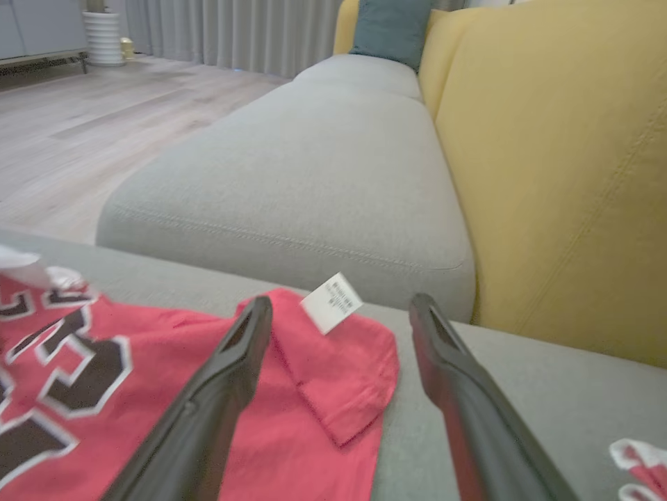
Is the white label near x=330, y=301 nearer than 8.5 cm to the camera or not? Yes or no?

no

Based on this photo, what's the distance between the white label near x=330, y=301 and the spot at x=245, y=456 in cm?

Around 9.7 cm, point to point.

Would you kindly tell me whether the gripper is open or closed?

It is open.

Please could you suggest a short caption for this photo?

Gripper reaching over a living room sofa

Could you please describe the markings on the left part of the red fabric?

It has bold black shapes outlined in white.

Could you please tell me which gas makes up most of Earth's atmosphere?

Nitrogen

